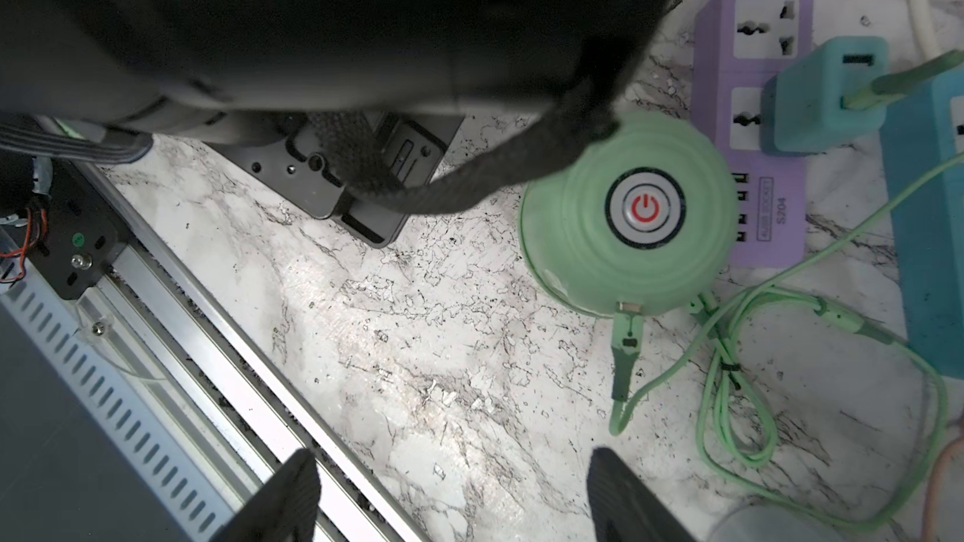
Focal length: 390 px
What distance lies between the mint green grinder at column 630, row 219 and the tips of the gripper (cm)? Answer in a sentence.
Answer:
The gap is 11 cm.
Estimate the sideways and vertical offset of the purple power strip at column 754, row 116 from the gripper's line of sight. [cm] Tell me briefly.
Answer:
17 cm right and 5 cm up, then it's aligned.
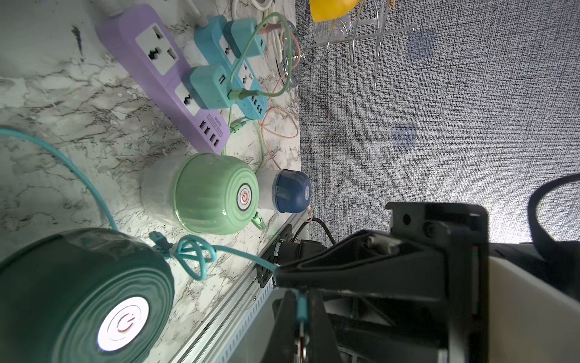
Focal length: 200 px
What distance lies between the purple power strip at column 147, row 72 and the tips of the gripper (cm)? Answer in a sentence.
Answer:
The gap is 24 cm.
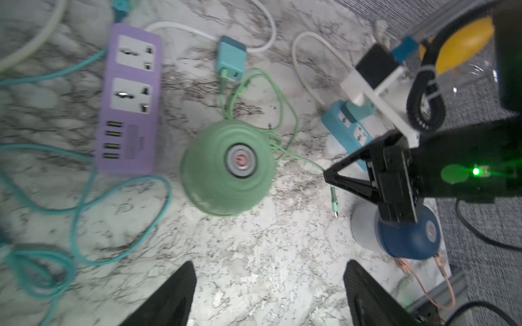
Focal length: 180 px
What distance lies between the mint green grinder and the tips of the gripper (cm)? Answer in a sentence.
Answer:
The gap is 7 cm.
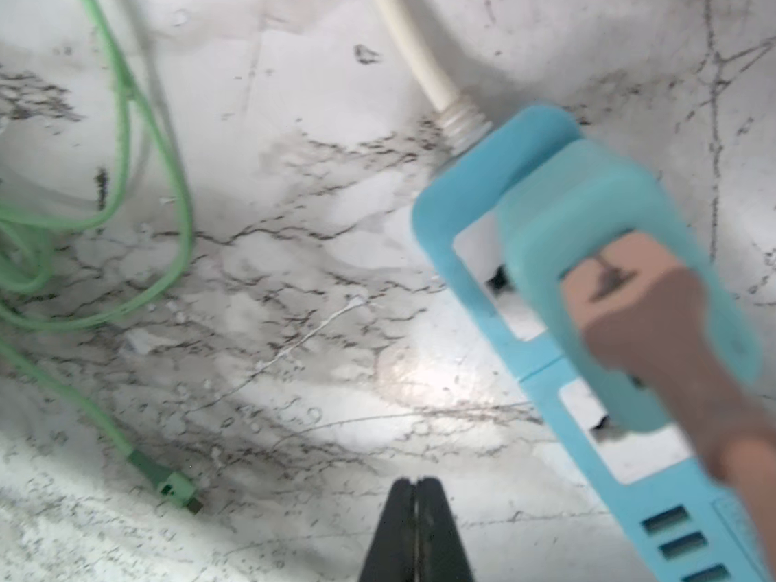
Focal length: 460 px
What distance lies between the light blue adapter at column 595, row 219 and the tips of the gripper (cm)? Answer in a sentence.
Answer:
The gap is 7 cm.
